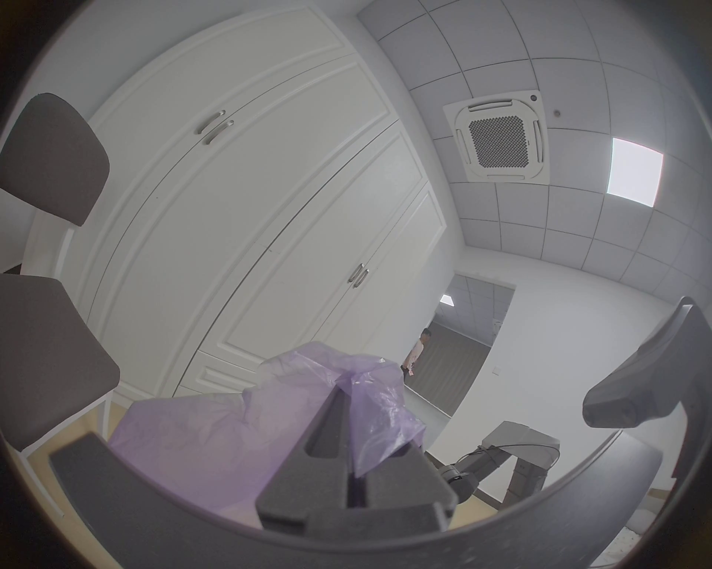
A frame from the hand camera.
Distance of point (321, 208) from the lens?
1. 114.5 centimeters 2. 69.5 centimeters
2. 69.5 centimeters
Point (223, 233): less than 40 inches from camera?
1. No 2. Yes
2. Yes
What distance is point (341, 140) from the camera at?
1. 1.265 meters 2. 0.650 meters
2. 0.650 meters
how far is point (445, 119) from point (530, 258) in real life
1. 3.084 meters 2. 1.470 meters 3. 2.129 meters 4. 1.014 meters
3. 2.129 meters
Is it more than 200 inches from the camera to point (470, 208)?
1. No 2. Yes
1. No
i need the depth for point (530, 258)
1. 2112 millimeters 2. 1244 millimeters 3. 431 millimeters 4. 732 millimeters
1. 2112 millimeters
